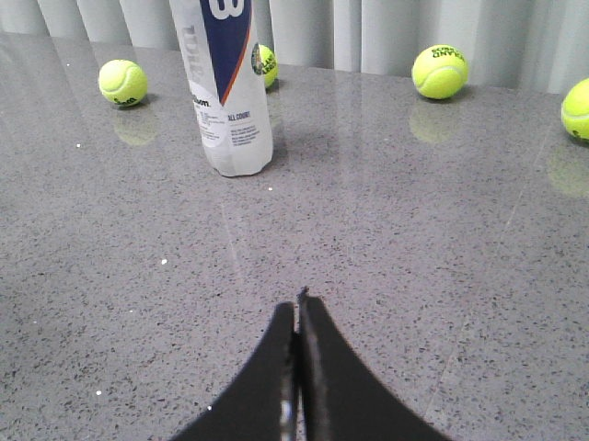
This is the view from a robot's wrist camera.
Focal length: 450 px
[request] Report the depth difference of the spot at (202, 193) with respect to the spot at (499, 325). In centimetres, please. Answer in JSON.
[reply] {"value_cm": 16.5}
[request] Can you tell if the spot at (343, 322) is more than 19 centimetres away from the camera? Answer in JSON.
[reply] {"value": true}
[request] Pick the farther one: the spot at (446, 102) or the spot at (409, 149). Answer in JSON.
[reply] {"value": "spot at (446, 102)"}
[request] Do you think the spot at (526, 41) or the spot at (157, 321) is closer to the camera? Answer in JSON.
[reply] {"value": "spot at (157, 321)"}
